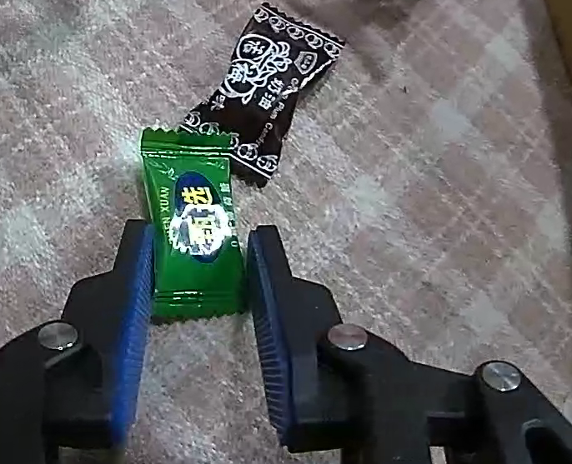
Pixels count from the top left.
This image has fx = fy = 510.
(1) farther from camera: the surface at (517, 51) than the surface at (35, 144)? (Y/N)
Solution: Y
(2) In the actual world, the surface at (87, 456) is how far from the surface at (524, 77)? [cm] Digits only.
Solution: 17.5
(3) How far into the scene is the surface at (268, 31), counting from the camera? [cm] Digits only.
Solution: 14.1
(4) Is distance camera to the surface at (524, 77) smaller than 40cm? (Y/N)
Solution: Y
(5) How much distance separates the camera from the surface at (117, 205)? [cm] Digits only.
Solution: 12.8
(6) Estimate the true distance between the surface at (192, 308) and the surface at (35, 144). [cm] Digits only.
Solution: 6.2
